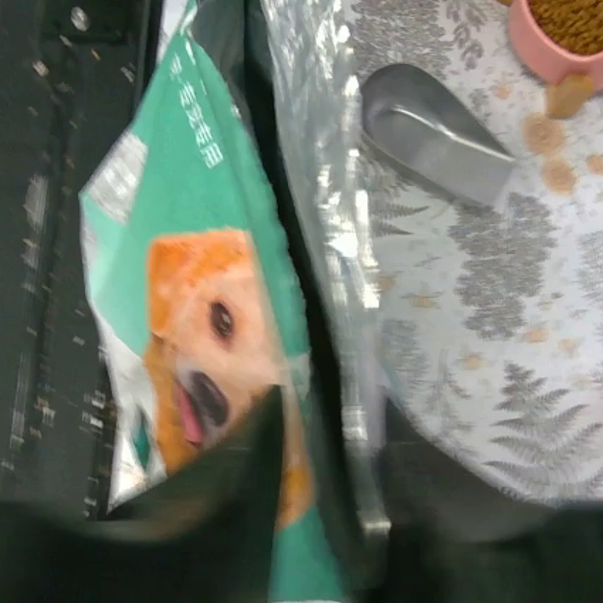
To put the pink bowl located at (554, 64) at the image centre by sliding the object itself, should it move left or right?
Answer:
left
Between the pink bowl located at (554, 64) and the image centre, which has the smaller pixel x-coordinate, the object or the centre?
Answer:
the centre
